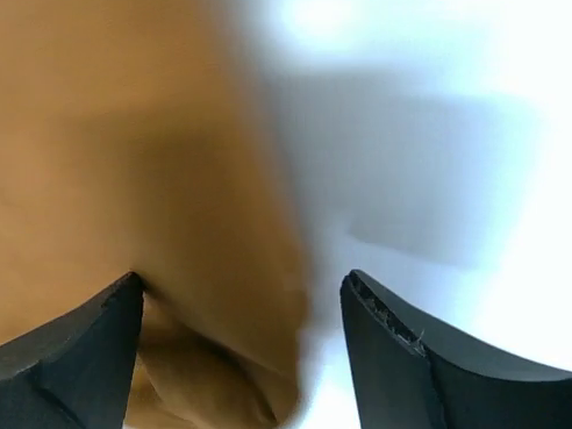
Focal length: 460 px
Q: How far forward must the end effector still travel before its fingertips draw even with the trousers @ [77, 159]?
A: 1.7 inches
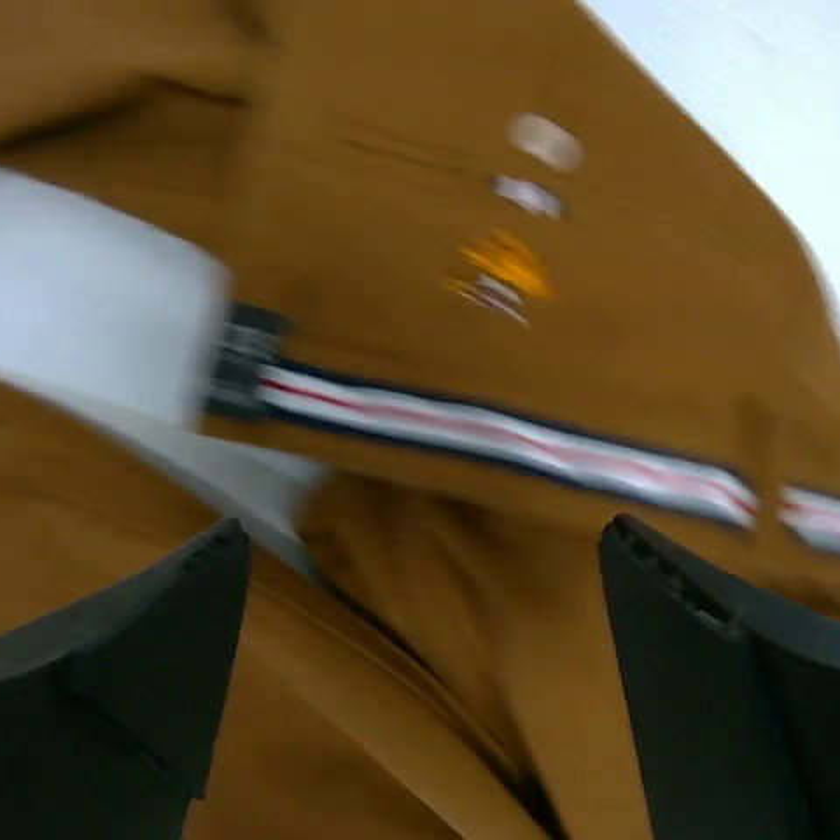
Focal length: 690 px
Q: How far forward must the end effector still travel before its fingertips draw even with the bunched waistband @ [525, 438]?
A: 2.5 inches
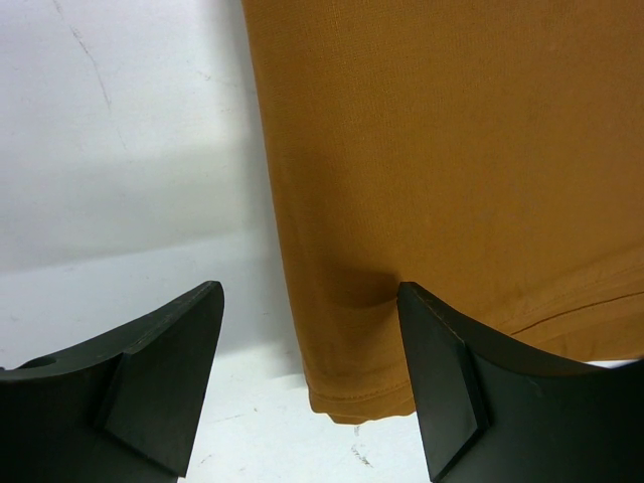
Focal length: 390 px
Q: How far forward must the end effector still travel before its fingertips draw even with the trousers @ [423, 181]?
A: 1.4 inches
